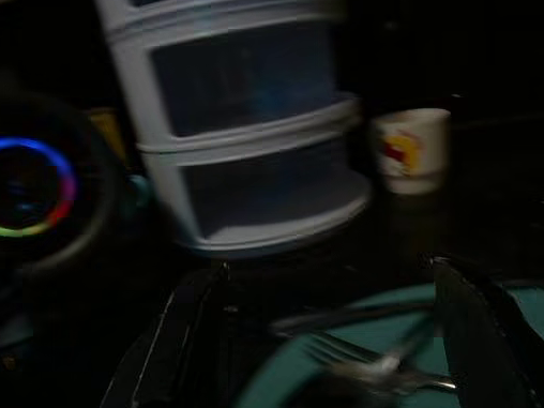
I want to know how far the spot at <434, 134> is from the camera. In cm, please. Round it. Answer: Roughly 45 centimeters
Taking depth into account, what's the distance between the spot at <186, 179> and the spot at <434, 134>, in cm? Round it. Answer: Roughly 26 centimeters
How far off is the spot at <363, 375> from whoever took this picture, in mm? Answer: Roughly 206 millimeters
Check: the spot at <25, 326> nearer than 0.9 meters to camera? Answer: Yes
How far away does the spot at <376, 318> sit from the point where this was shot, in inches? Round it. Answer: Roughly 10 inches
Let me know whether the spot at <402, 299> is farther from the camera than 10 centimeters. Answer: Yes
